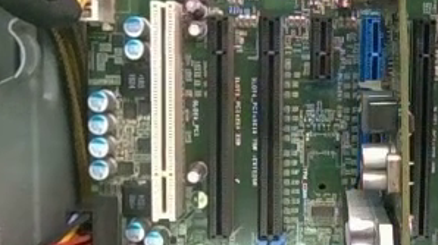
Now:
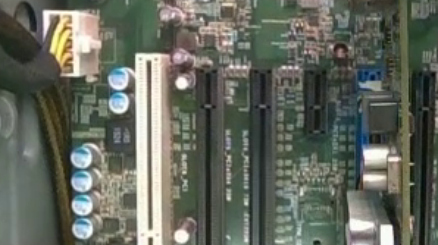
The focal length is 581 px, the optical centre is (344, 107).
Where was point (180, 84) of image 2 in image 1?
[192, 30]
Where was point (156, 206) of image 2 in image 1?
[170, 145]
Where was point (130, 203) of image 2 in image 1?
[143, 147]
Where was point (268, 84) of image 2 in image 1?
[276, 31]
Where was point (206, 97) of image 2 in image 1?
[217, 44]
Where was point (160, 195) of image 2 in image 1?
[174, 137]
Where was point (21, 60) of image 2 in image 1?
out of view
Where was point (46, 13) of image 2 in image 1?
out of view
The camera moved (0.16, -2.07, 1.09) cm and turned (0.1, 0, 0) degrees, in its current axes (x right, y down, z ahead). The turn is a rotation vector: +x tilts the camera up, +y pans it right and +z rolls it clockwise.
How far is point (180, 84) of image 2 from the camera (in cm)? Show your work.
In image 1: (192, 30)
Lens distortion: small
Corrected for the turn = (192, 30) rotated by (-0.1, 0, 0) degrees = (192, 31)
Shift in y = 31 - 84 = -53 px
Pixels from centre = 31 - 107 = -76 px
Depth = (focal length × move down - pixels from centre × move ahead) / shift = (581 × (-2.07) - (-76) × 1.09) / (-53) = (-1202.67 - (-82.84)) / (-53) = -1119.83 / (-53) = 21.1 cm
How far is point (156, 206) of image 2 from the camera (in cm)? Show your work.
In image 1: (170, 145)
Lens distortion: small
Corrected for the turn = (170, 145) rotated by (-0.1, 0, 0) degrees = (170, 146)
Shift in y = 146 - 206 = -60 px
Pixels from centre = 146 - 107 = 39 px
Depth = (focal length × move down - pixels from centre × move ahead) / shift = (581 × (-2.07) - 39 × 1.09) / (-60) = (-1202.67 - 42.51) / (-60) = -1245.18 / (-60) = 20.8 cm
